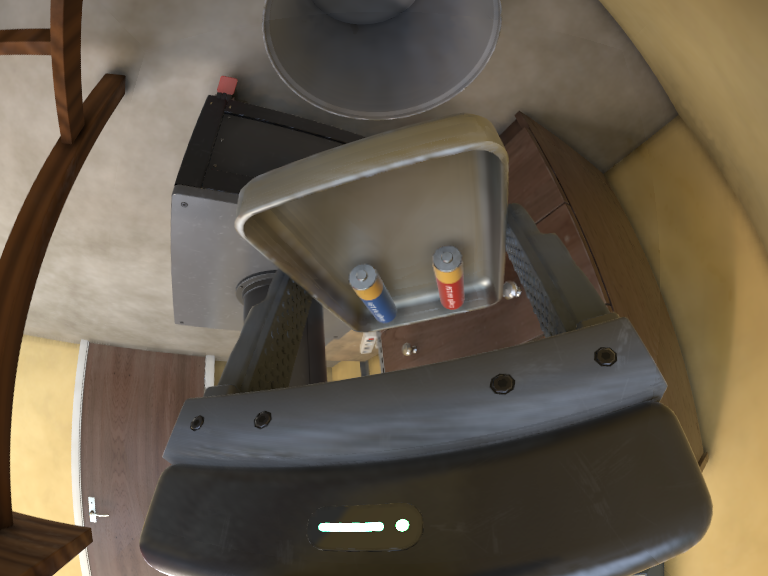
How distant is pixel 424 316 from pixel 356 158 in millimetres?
127

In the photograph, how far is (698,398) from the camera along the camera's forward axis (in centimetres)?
57.5

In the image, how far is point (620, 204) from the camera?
831mm

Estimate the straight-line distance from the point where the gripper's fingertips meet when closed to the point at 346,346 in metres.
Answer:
1.62

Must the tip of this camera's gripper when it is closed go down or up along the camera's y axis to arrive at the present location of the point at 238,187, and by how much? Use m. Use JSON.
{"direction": "up", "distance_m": 0.125}

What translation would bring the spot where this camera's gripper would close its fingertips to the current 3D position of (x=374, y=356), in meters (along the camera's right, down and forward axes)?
(-0.061, 0.405, 1.820)

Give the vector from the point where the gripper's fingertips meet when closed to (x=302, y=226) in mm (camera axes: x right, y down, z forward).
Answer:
(-39, -8, -17)

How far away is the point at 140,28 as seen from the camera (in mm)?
385

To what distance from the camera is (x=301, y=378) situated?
55.7 cm

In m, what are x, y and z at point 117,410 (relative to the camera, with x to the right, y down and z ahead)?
(-1.540, 0.708, 1.540)

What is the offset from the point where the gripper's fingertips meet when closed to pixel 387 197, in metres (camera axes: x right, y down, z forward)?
(-0.006, -0.017, -0.027)

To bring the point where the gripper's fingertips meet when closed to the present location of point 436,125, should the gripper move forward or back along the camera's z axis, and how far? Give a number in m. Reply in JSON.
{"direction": "back", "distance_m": 0.060}

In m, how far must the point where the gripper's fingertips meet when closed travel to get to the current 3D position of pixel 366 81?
0.36

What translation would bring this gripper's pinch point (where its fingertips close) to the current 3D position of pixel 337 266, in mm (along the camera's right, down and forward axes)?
(-29, 6, 15)

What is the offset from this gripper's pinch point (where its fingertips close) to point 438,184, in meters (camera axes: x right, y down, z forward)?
(0.013, -0.021, -0.030)

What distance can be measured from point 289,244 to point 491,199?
0.272ft

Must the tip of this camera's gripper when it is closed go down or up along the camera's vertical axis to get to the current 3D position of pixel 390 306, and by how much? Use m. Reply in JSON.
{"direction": "down", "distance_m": 0.026}

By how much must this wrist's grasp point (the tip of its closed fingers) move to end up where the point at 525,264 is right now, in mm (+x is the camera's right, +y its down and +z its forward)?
(40, 9, -44)

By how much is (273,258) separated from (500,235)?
0.289 feet

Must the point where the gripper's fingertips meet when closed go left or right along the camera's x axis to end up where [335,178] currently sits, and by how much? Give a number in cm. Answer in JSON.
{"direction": "left", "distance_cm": 2.1}
